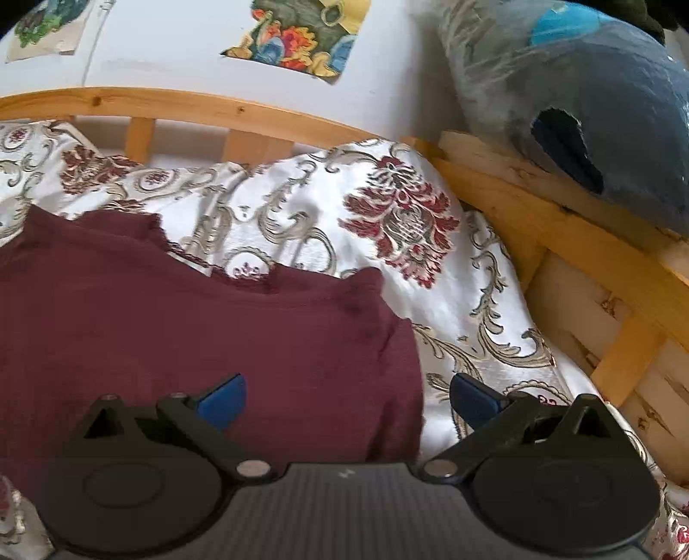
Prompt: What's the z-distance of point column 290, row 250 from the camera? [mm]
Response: 326 mm

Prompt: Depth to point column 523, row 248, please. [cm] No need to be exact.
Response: 36 cm

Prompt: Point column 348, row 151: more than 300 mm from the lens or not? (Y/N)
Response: Y

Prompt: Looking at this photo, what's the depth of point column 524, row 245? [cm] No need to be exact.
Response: 35 cm

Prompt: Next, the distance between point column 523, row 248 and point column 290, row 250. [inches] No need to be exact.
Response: 11 in

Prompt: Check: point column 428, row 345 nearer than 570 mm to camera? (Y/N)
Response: Y

